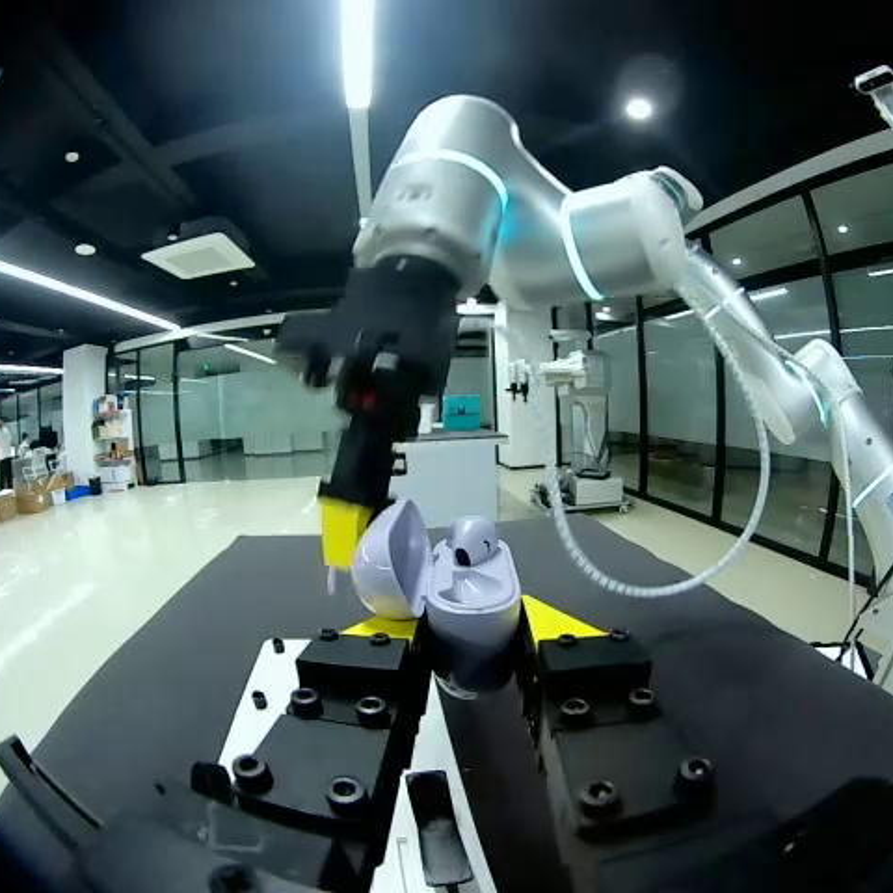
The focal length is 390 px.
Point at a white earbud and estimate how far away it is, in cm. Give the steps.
Position in the image: (473, 540)
Edge pixels: (465, 516), (480, 562)
Size in the image = sqrt((480 - 465)**2 + (562 - 516)**2) = 48 px
Real size ~ 1.4 cm
Distance = focal length * real size / size in the image = 390 * 1.4 / 48 = 11.4 cm
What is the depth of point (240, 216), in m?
2.357
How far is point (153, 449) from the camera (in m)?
4.190
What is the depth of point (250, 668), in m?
0.266
